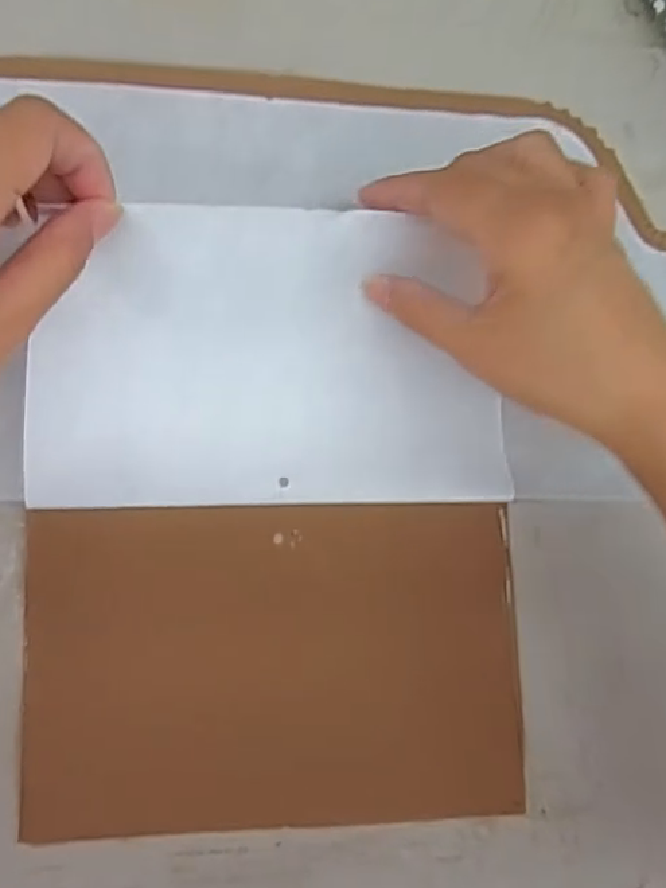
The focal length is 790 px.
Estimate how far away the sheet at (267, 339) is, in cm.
31.4
